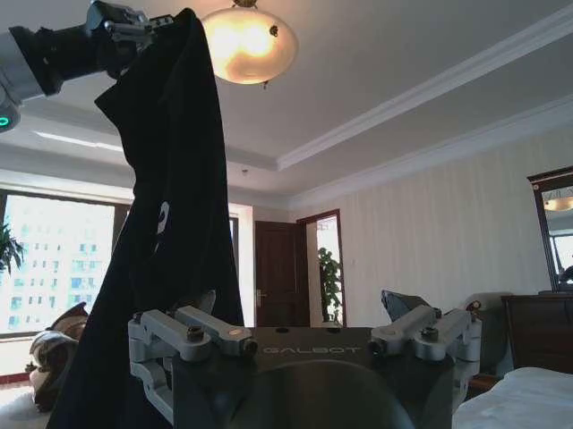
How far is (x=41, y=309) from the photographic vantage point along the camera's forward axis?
3574mm

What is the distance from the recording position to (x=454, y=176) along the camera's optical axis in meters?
3.42

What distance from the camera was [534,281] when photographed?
9.285 feet

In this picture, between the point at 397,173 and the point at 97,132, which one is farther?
the point at 397,173

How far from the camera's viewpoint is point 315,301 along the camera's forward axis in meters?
4.98

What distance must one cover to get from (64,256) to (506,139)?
4.59 meters

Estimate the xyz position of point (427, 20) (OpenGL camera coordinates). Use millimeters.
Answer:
(872, 1177, -2069)

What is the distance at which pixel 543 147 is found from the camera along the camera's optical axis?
2.91m

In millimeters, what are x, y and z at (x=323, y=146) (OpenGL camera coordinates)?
(429, 722, -3571)

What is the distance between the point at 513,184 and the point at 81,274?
173.62 inches

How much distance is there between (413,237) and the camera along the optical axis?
3701 millimetres

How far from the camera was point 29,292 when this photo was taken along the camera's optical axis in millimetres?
3528

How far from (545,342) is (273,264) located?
320.6cm

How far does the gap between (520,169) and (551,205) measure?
1.350 ft

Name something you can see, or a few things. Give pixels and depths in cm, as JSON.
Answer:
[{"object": "ceiling lamp", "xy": [249, 41], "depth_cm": 167.5}]

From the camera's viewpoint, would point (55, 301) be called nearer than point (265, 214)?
Yes

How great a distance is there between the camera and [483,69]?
7.887 feet

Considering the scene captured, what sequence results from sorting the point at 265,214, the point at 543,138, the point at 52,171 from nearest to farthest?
the point at 543,138 → the point at 52,171 → the point at 265,214
